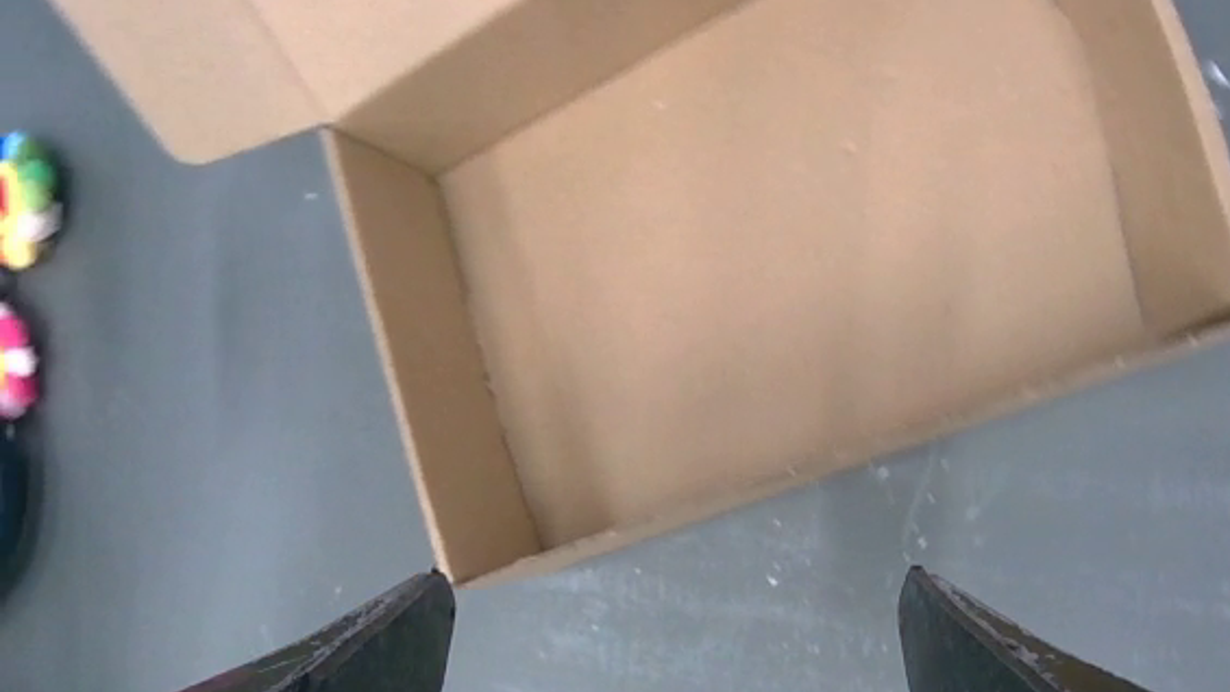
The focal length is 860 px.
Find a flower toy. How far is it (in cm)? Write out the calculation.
Pixel: (31, 212)
Edge pixels: (31, 138), (31, 264)
Apparent span = 264 − 138 = 126 px
True span ≈ 6.5 cm
Depth = focal length × true span / apparent span = 860 × 6.5 / 126 = 44.4 cm
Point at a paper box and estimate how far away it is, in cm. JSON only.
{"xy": [719, 223], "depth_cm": 32.4}
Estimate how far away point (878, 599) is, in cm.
30.5
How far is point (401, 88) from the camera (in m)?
0.307
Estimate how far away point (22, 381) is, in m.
0.453
